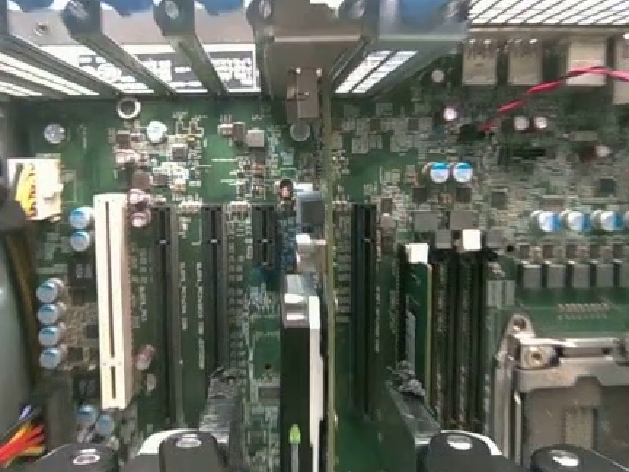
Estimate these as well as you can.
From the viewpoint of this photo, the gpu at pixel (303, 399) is 0.177 meters away.
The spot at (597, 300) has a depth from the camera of 0.251 meters.
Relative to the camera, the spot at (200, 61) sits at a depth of 0.157 meters.
